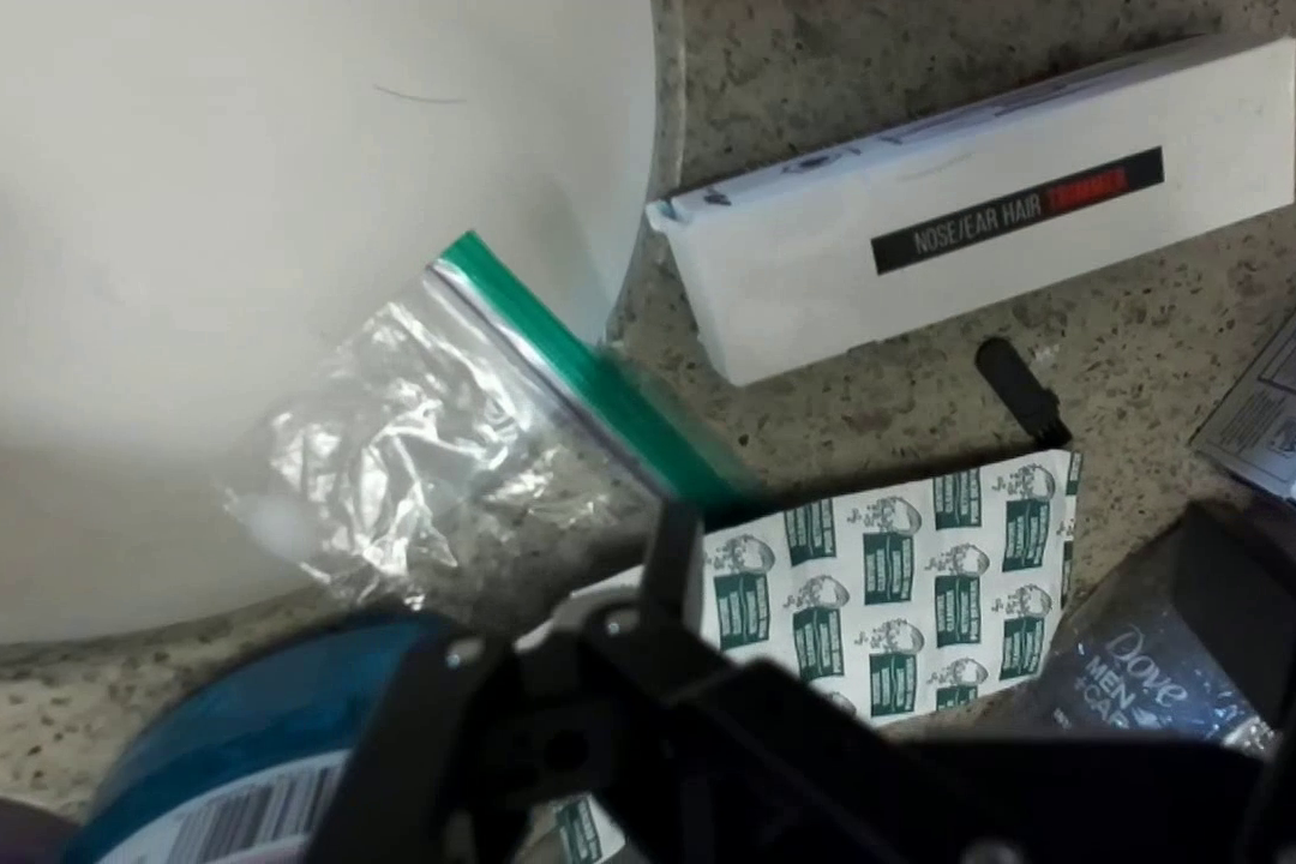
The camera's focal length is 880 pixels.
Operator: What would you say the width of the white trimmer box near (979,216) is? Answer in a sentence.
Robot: From the image, the width of the white trimmer box near (979,216) is estimated at 1.8 inches.
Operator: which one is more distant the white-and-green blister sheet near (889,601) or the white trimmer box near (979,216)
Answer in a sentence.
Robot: Of the white-and-green blister sheet near (889,601) and the white trimmer box near (979,216), the one with the larger depth is the white-and-green blister sheet.
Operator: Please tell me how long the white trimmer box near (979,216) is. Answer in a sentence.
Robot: The actual length of the white trimmer box near (979,216) is close to 6.2 inches.
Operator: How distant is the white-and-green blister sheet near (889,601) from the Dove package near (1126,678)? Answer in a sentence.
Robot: A string stretched from the Dove package near (1126,678) to the white-and-green blister sheet near (889,601) would measure 3.4 inches.
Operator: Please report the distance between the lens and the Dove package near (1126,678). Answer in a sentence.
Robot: The range from the camera to the Dove package near (1126,678) is 11.6 inches.
